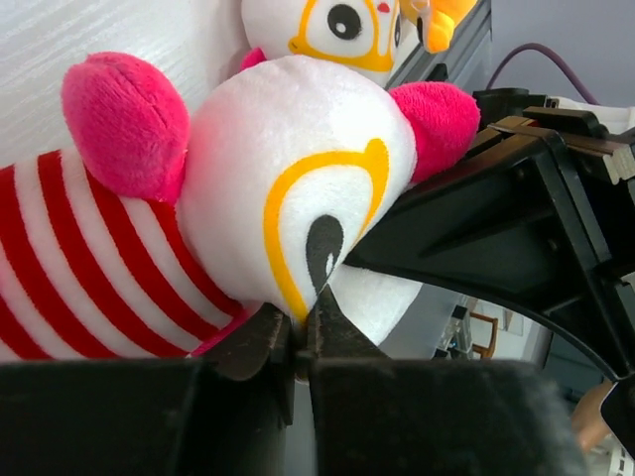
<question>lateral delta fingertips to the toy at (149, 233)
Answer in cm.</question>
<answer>4.7 cm to the left.</answer>
